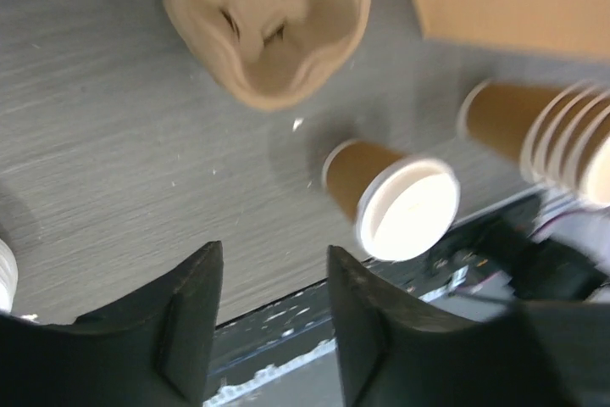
### How far is the white lid seen at 407,205 from the brown pulp cup carrier seen at 270,46? A rough figure will do. Spell it out.
One hundred forty-nine millimetres.

### Tell me the width of the white lid seen at 407,205 in the real world. A rough figure will do. Spell it out.
Eighty-nine millimetres.

### How far from the camera would you say the brown pulp cup carrier seen at 270,46 is? A rough figure will do. Spell it out.
Two hundred forty-two millimetres.

